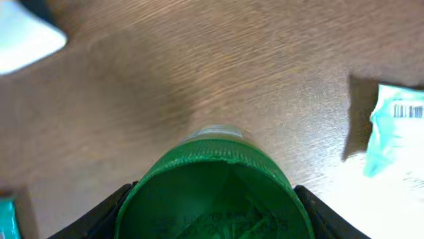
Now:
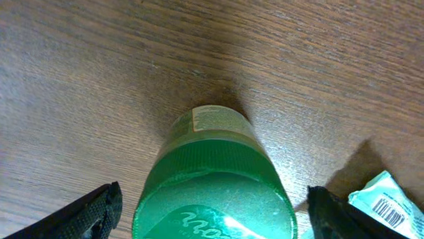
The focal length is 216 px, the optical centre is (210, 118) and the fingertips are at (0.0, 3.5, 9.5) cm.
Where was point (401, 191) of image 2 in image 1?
[406, 89]
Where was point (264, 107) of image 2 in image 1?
[261, 104]
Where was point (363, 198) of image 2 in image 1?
[381, 113]
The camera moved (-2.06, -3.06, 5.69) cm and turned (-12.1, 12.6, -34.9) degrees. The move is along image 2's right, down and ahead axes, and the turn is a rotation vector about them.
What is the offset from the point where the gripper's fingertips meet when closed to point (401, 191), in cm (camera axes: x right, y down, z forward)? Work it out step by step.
Match in image 1: (406, 89)
Lens distortion: small
Corrected for the turn = (406, 89) rotated by (12.1, -12.6, 34.9) degrees = (331, 141)
Parallax in x = 331 - 401 = -70 px
Pixels from centre = 331 - 210 = 121 px
Depth = (focal length × move right - pixels from centre × move ahead) / parallax = (216 × (-2.06) - 121 × 5.69) / (-70) = (-444.96 - 688.49) / (-70) = -1133.45 / (-70) = 16.2 cm
Right of the camera ≈ 14.5 cm
Down from the camera ≈ 5.5 cm
From the fingertips = (right, down, depth) - fingertips = (14.5, 5.5, 16.2) - (0.0, 3.5, 9.5) = (14.5, 2.0, 6.7) cm
Between the fingers? no
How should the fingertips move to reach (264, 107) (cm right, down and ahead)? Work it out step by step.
Match in image 1: (261, 104)
Lens distortion: small
Corrected for the turn = (261, 104) rotated by (12.1, -12.6, 34.9) degrees = (228, 79)
Parallax in x = 228 - 264 = -36 px
Pixels from centre = 228 - 210 = 18 px
Depth = (focal length × move right - pixels from centre × move ahead) / parallax = (216 × (-2.06) - 18 × 5.69) / (-36) = (-444.96 - 102.42) / (-36) = -547.38 / (-36) = 15.2 cm
Right of the camera = (x - centre x) × depth / focal length = (264 - 210) × 15.2 / 216 = 3.8 cm
Down from the camera = (y - centre y) × depth / focal length = (107 - 118) × 15.2 / 216 = -0.8 cm
From the fingertips = (right, down, depth) - fingertips = (3.8, -0.8, 15.2) - (0.0, 3.5, 9.5) = (3.8, -4.3, 5.7) cm
Between the fingers? no
